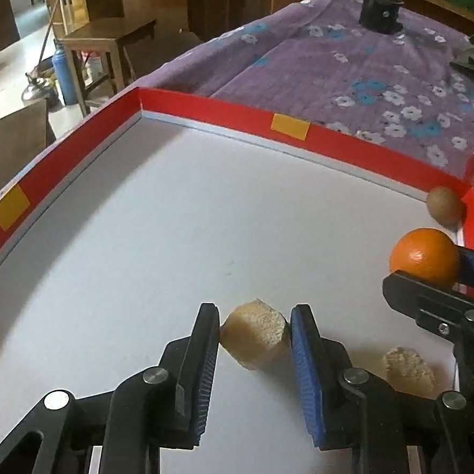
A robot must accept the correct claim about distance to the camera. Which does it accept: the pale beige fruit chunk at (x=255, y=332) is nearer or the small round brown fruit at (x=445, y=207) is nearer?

the pale beige fruit chunk is nearer

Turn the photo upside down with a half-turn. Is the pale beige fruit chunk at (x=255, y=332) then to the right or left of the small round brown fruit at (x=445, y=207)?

right

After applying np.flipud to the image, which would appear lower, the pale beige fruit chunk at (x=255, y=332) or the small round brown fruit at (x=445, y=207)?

the small round brown fruit

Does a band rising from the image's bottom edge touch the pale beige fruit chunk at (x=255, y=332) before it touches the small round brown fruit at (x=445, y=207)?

yes

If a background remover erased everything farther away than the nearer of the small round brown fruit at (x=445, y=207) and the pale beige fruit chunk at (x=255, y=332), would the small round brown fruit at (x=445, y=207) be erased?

yes

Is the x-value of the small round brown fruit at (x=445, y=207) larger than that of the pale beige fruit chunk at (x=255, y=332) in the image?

yes

